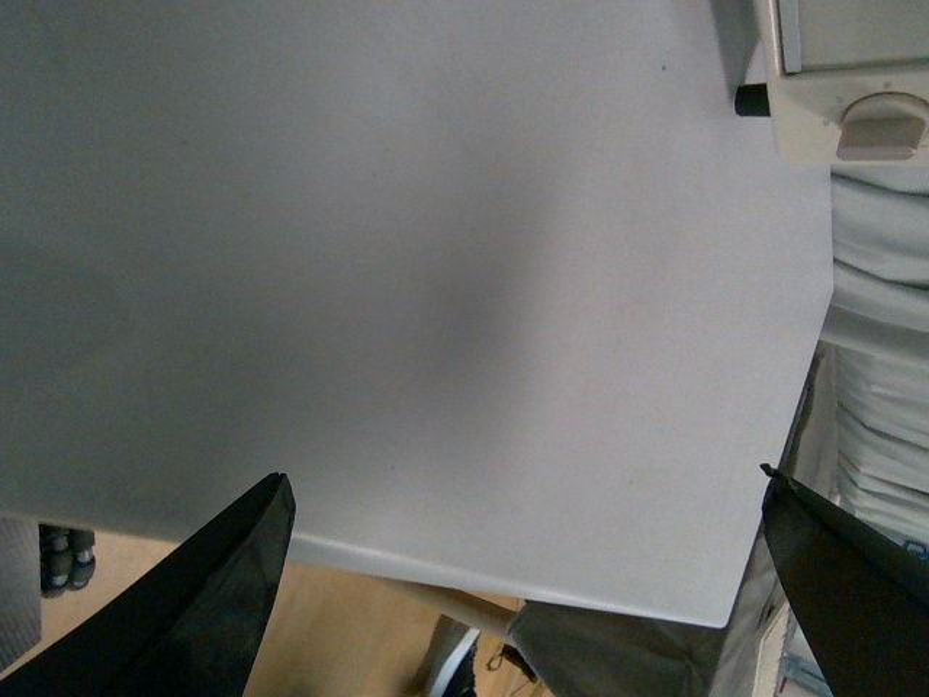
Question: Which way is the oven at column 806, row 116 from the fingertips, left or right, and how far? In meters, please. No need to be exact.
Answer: Right by 0.17 meters

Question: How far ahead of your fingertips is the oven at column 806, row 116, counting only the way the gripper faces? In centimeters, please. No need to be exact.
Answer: 24 centimeters

